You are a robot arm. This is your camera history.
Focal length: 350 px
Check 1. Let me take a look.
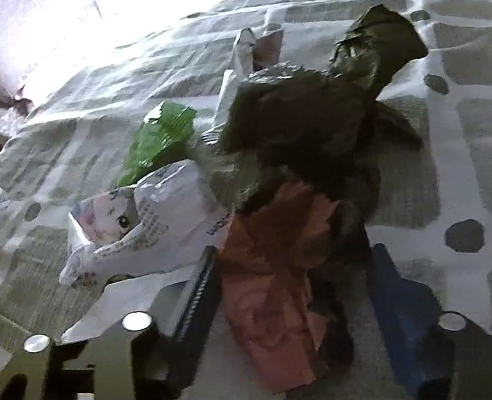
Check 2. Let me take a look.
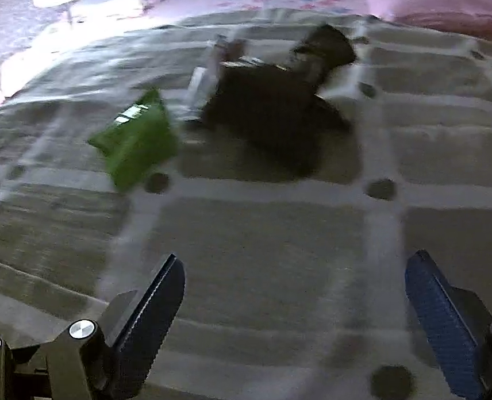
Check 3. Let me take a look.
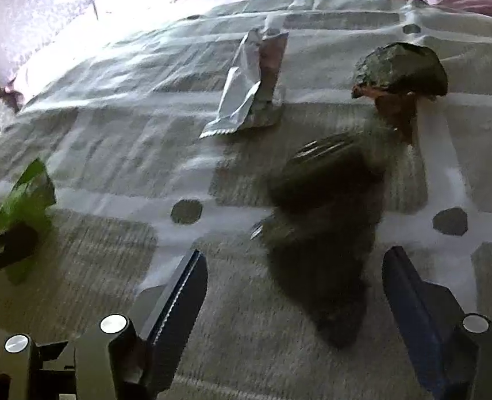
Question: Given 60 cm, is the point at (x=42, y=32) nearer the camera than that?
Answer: nope

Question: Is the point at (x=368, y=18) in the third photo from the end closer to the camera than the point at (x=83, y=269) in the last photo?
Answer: yep

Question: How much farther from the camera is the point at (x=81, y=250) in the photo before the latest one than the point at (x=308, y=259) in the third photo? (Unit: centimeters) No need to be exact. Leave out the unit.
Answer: 3

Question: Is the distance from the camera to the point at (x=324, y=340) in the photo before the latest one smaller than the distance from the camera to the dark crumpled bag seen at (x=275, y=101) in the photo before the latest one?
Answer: yep

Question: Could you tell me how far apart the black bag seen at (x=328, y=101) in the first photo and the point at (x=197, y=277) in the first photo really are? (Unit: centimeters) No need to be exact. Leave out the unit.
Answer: 8

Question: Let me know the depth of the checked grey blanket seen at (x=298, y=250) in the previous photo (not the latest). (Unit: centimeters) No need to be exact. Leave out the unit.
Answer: 16

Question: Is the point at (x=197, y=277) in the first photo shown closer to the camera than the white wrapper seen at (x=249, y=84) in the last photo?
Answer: yep

